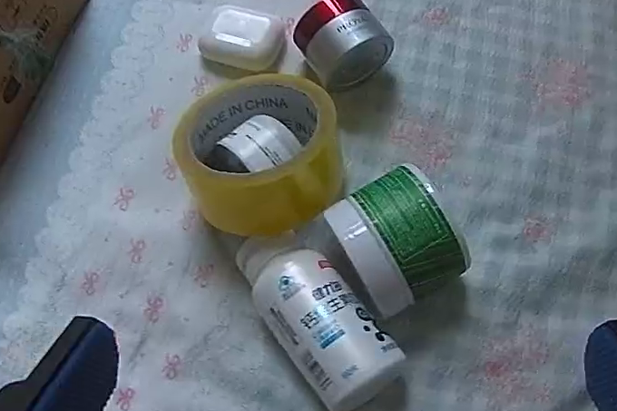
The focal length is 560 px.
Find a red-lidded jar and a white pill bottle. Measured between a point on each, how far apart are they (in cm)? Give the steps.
Red-lidded jar: pixel (347, 39), depth ≈ 32.9 cm
White pill bottle: pixel (333, 332), depth ≈ 26.8 cm
Offset across the image ≈ 15.9 cm
Depth offset = 32.9 - 26.8 = 6.1 cm
Total distance = √(offset across the image² + depth offset²) = √(15.9² + 6.1²) = 17.0 cm
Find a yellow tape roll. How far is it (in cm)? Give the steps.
Location: (269, 196)
Edge pixels: (183, 175), (338, 138)
Size in the image = √((338 - 183)² + (175 - 138)²) = 159 px
True size ≈ 8.7 cm
Distance = focal length × true size / size in the image = 560 × 8.7 / 159 = 30.6 cm
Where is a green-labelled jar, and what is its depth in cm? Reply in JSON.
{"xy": [401, 246], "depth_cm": 27.0}
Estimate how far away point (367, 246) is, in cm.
27.2
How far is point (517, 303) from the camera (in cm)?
31.1
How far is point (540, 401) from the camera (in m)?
0.288
